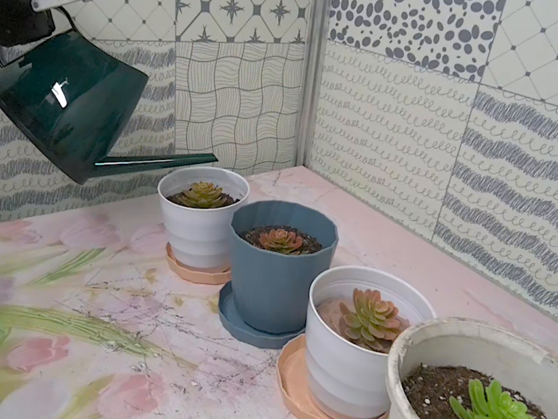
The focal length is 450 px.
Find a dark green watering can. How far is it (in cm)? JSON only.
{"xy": [68, 92], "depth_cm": 56.9}
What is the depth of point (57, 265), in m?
0.665
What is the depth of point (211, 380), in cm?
51.7
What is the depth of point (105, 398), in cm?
48.2
